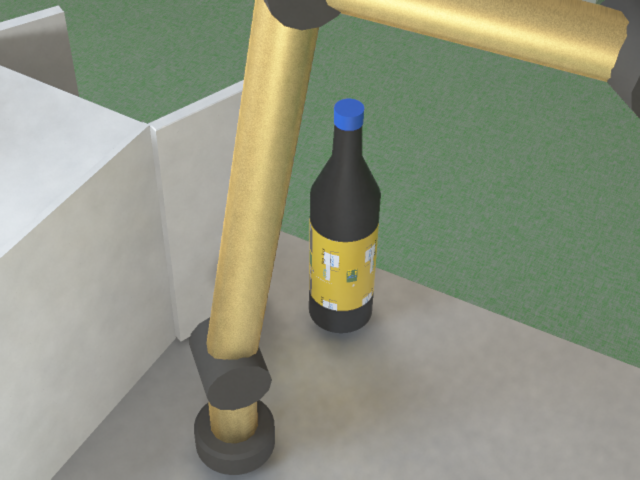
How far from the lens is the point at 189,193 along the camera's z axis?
109.1 cm

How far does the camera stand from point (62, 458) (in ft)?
3.622

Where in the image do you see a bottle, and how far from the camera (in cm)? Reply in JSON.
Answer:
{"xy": [344, 229], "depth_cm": 112.5}

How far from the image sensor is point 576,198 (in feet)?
8.246

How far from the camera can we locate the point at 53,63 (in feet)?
3.885

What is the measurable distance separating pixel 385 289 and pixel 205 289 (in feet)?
0.749

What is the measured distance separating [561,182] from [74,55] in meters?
1.340

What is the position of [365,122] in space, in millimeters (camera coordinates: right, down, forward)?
(115, -298, 2704)

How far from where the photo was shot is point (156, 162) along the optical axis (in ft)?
3.419

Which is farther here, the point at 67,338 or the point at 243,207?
the point at 67,338

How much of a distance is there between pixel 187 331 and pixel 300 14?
565mm

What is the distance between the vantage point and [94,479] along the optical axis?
109.9 centimetres

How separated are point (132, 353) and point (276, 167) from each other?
1.288ft

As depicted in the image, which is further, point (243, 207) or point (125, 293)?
point (125, 293)

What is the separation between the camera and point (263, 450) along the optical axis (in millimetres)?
1094

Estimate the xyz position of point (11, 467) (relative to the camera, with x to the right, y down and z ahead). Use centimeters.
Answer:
(-29.6, 21.8, 102.3)

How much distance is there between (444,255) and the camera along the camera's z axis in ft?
7.785

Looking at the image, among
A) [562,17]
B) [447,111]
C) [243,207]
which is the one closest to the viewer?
[562,17]
